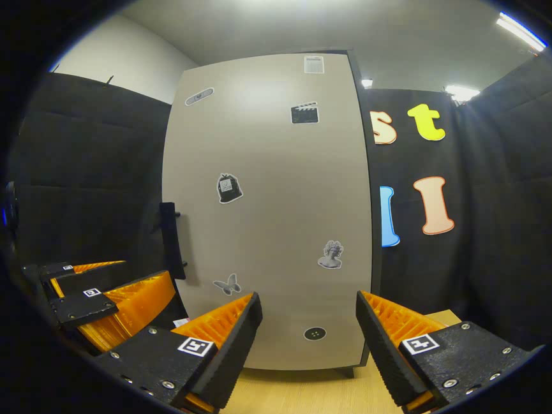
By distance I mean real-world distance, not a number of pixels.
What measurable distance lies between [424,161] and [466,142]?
0.340 m

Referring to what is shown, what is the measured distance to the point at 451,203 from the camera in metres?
0.701

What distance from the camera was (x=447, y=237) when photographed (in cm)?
68.0

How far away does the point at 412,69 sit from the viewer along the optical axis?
90.5cm

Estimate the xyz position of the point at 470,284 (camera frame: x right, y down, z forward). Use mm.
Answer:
(892, 440, 552)

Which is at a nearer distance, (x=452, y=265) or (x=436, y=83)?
(x=452, y=265)

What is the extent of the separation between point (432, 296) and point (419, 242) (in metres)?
0.321

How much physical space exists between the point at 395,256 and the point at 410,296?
24.3 centimetres

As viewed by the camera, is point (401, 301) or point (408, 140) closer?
point (401, 301)

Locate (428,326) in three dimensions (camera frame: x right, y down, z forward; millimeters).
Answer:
(76, 75, 66)

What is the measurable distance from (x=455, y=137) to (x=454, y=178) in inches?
12.09

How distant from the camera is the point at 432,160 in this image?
30.90 inches

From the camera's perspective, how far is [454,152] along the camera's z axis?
2.399 ft

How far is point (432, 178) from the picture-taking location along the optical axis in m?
0.766

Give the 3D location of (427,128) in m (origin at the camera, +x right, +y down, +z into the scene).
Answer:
(0.826, -0.506, 0.824)

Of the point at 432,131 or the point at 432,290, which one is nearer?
the point at 432,290

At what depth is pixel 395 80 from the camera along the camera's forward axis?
946 millimetres

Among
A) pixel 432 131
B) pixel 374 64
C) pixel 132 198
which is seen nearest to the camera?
pixel 132 198

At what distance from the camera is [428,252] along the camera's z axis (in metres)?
0.705

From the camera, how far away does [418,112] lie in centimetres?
85.8

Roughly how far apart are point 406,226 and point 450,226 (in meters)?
0.237

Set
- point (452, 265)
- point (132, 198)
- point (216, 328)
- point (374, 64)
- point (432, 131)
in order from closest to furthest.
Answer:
1. point (216, 328)
2. point (132, 198)
3. point (452, 265)
4. point (432, 131)
5. point (374, 64)

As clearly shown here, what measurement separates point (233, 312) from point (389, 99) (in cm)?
136.9
